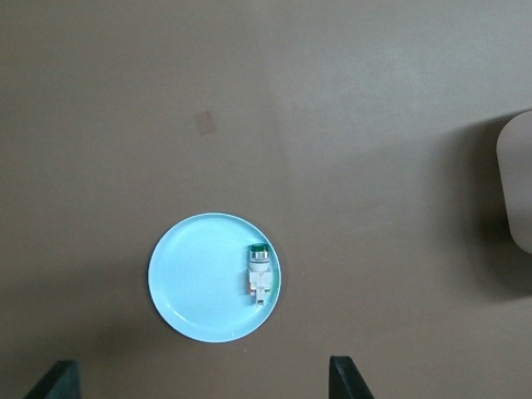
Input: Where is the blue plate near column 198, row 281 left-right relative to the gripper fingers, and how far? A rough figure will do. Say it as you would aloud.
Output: Left: forty millimetres.
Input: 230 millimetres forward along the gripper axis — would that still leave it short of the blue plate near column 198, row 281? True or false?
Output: True.
